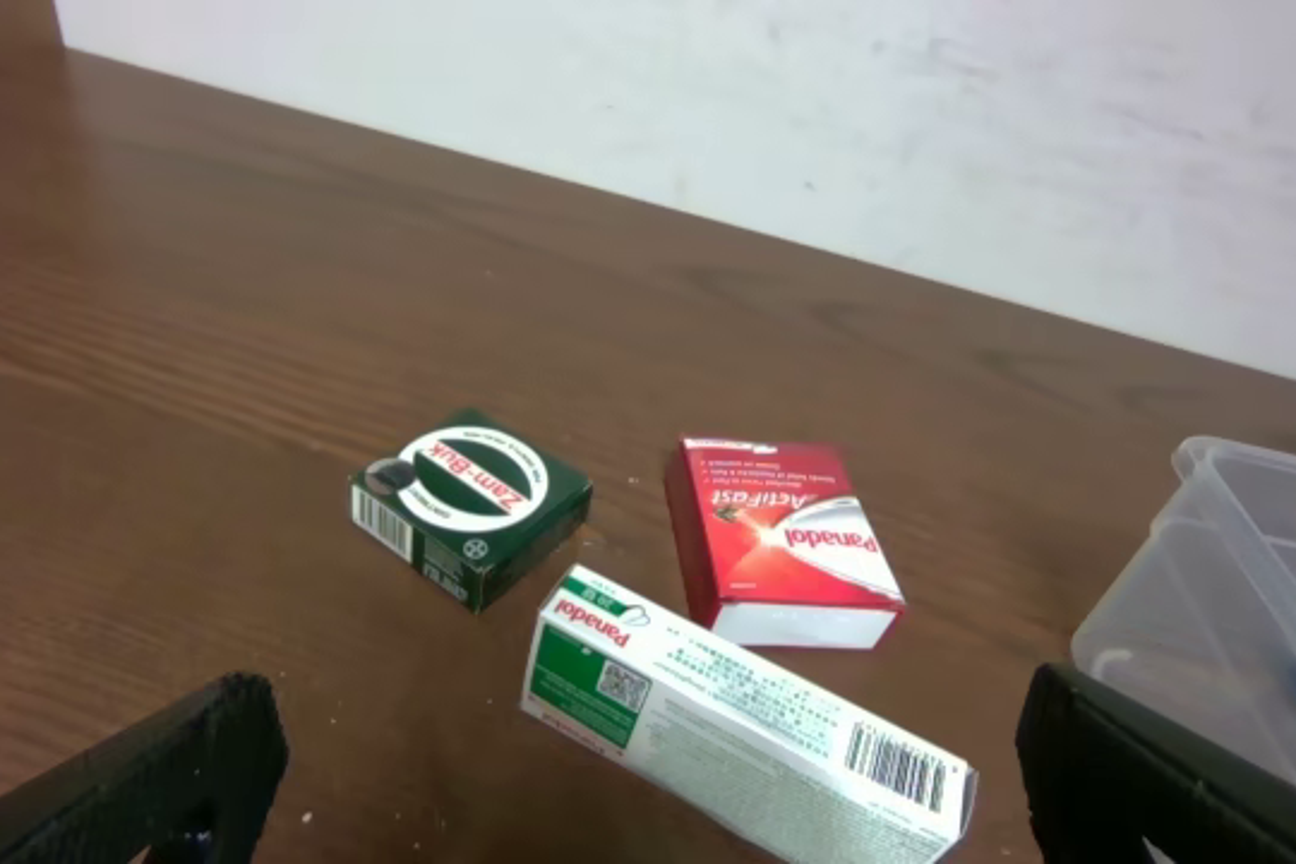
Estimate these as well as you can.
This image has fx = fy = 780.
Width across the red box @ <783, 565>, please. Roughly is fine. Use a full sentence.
The real width of the red box @ <783, 565> is roughly 8 centimetres.

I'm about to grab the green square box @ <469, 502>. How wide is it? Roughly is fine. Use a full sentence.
The true width of the green square box @ <469, 502> is 7 centimetres.

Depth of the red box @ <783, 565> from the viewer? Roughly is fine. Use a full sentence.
Looking through the camera, the red box @ <783, 565> is about 28 centimetres away.

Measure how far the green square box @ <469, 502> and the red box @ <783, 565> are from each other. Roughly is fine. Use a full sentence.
Taking depth into account, the green square box @ <469, 502> and the red box @ <783, 565> are 11 centimetres apart.

